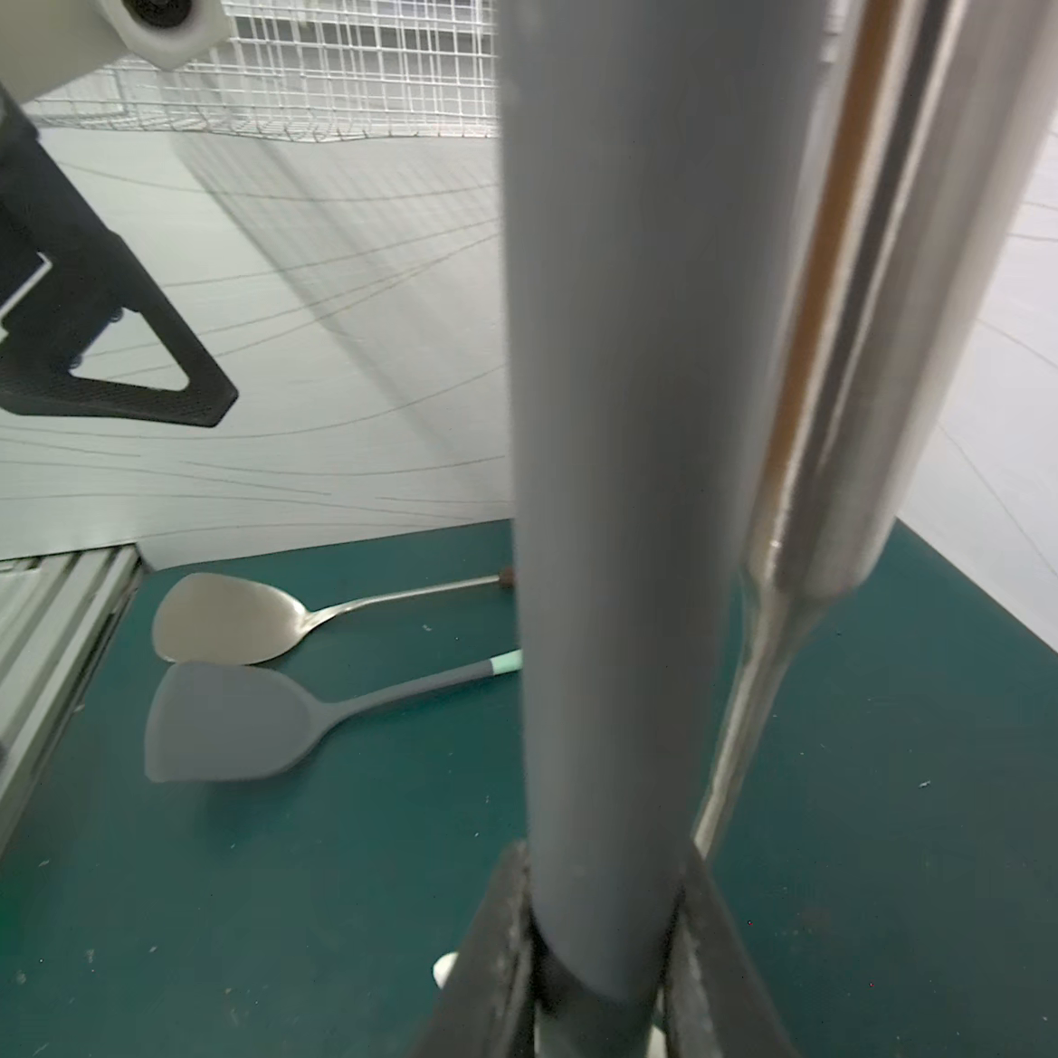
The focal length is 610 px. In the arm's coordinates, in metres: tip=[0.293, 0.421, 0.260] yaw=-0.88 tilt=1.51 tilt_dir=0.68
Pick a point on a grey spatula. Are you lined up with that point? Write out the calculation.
Grey spatula: at (235, 721)
Where the gripper would land if lowered vertically: below the picture
Gap right in the picture ≈ -0.212 m
Gap up in the picture ≈ 0.219 m
Picture right, in the arm's axes = (cos(yaw), sin(yaw)) = (cos(-0.88), sin(-0.88)) = (0.637, -0.771)
Picture up, in the arm's axes = (-sin(yaw), cos(yaw)) = (0.771, 0.637)
Move = gap right · picture right + gap up · picture up = -0.212 · (0.637, -0.771) + 0.219 · (0.771, 0.637) = (0.034, 0.303) m
New position = tip + move = (0.293, 0.421) + (0.034, 0.303) = (0.327, 0.724) m
Length of the move = √(0.034² + 0.303²) = 0.305 m
Lined up (within 0.02 m)? 0.305 ≥ 0.02, so no
